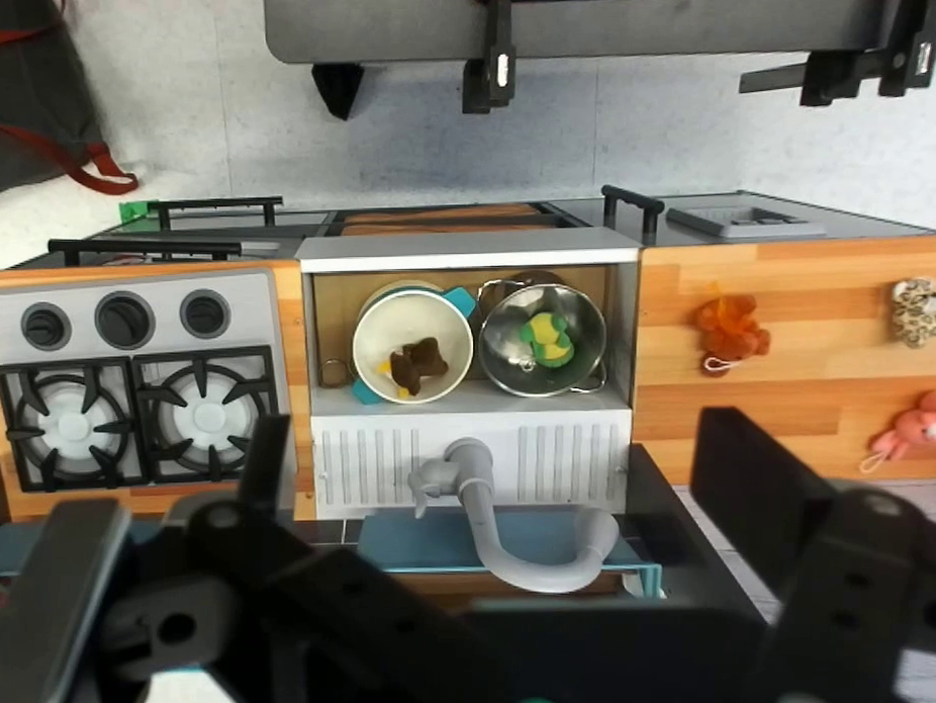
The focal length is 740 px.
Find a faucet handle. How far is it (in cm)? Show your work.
Position in the image: (431, 481)
Edges: (413, 496), (455, 463)
Apparent size = sqrt((455 - 413)**2 + (496 - 463)**2) = 53 px
True size ~ 5.6 cm
Distance from the camera = focal length * true size / apparent size = 740 * 5.6 / 53 = 78.2 cm
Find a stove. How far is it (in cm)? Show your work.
Position in the image: (138, 360)
Edges: (127, 279), (144, 486)
Apparent size = sqrt((144 - 127)**2 + (486 - 279)**2) = 208 px
True size ~ 21.7 cm
Distance from the camera = focal length * true size / apparent size = 740 * 21.7 / 208 = 77.2 cm
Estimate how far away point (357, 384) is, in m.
0.805
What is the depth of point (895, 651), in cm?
7.9
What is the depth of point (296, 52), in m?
0.506
